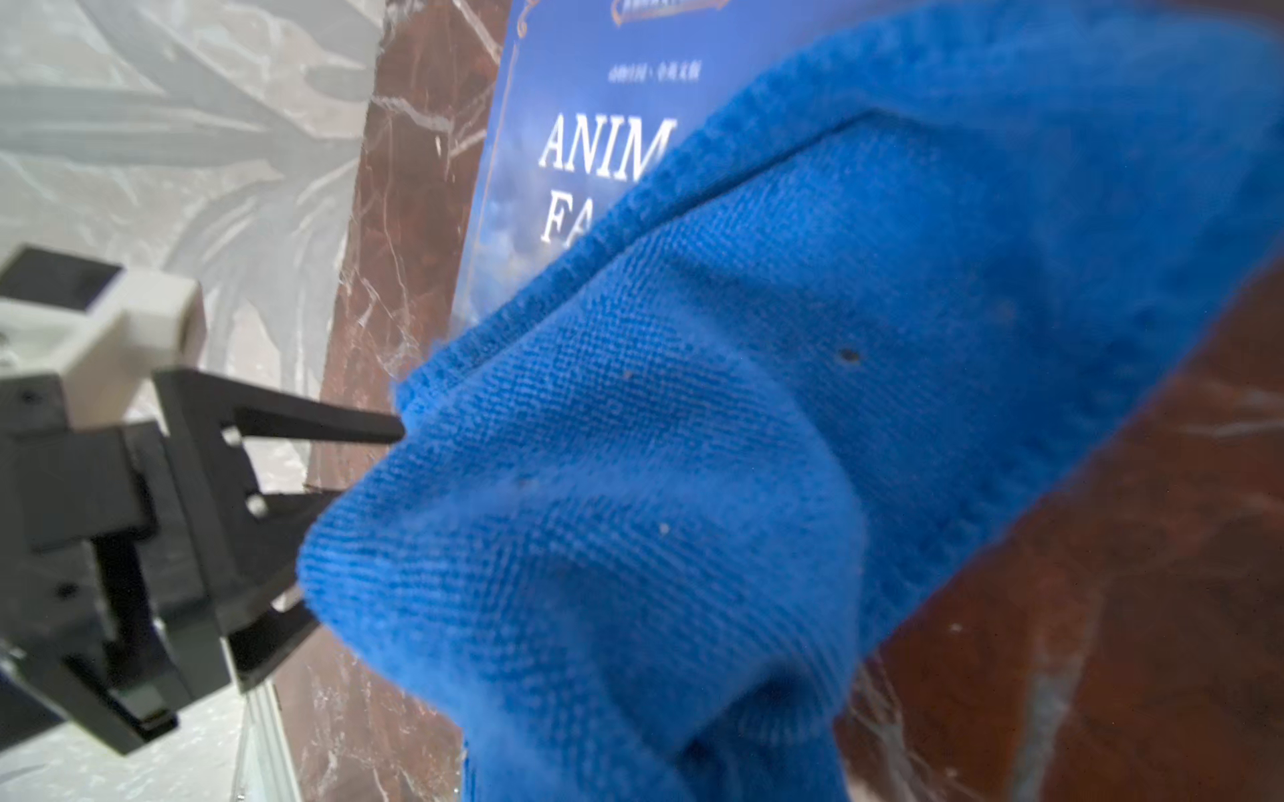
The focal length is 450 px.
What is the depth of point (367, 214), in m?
0.278
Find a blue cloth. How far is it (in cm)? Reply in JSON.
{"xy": [903, 279], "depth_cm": 7.0}
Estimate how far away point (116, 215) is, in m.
0.274
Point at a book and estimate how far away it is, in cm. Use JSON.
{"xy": [617, 73], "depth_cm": 11.7}
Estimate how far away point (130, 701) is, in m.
0.115
